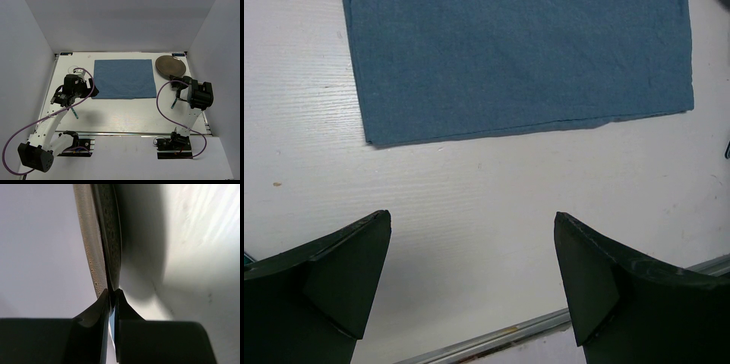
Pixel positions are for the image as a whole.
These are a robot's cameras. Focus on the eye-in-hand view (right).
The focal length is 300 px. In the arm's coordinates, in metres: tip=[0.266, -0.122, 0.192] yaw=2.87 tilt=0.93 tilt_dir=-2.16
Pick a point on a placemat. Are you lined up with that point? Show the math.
Placemat: pixel (517, 61)
Where the gripper would land if it went straight down: (410, 198)
Gap right in the picture ≈ 0.119 m
Gap up in the picture ≈ 0.158 m
Picture right, in the arm's axes = (cos(yaw), sin(yaw)) = (cos(2.87), sin(2.87)) = (-0.963, 0.268)
Picture up, in the arm's axes = (-sin(yaw), cos(yaw)) = (-0.268, -0.963)
Move = gap right × picture right + gap up × picture up = 0.119 × (-0.963, 0.268) + 0.158 × (-0.268, -0.963) = (-0.157, -0.120) m
Goal = tip + move = (0.266, -0.122) + (-0.157, -0.120) = (0.109, -0.242) m
Length of the move = √((-0.157)² + (-0.120)²) = 0.198 m
Lined up (within 0.02 m)? 0.198 ≥ 0.02, so no
